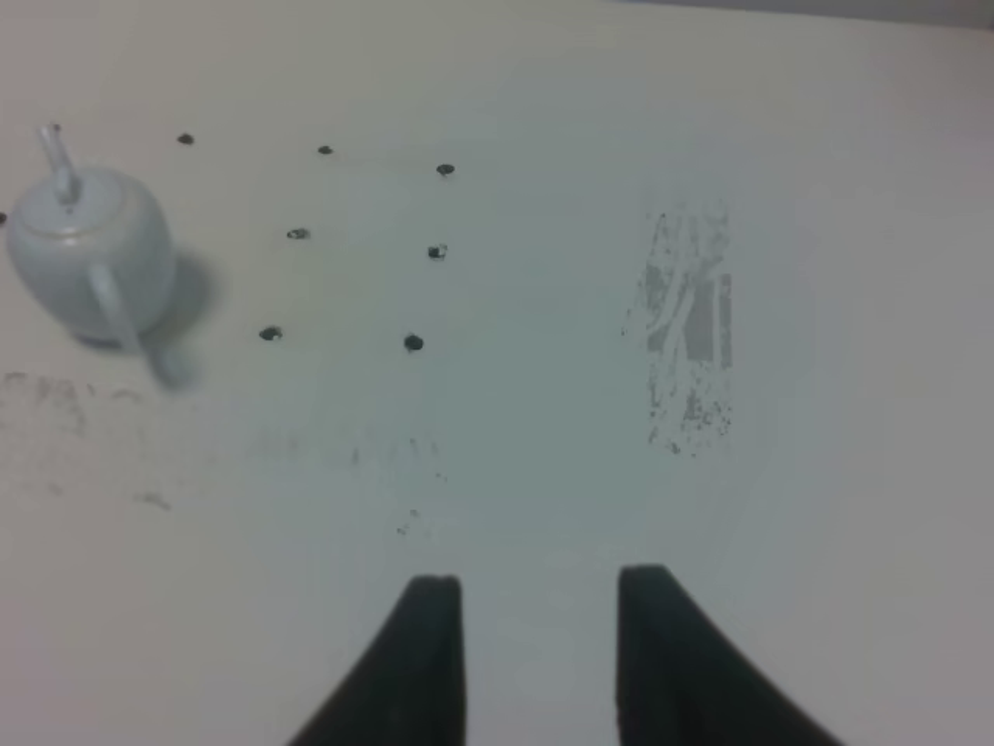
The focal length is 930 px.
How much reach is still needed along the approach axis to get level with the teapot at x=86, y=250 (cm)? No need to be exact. 31 cm
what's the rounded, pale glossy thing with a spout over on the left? it looks like a small white teapot.
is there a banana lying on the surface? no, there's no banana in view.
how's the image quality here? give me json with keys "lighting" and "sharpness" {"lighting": "dim and fairly even", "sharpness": "somewhat soft"}
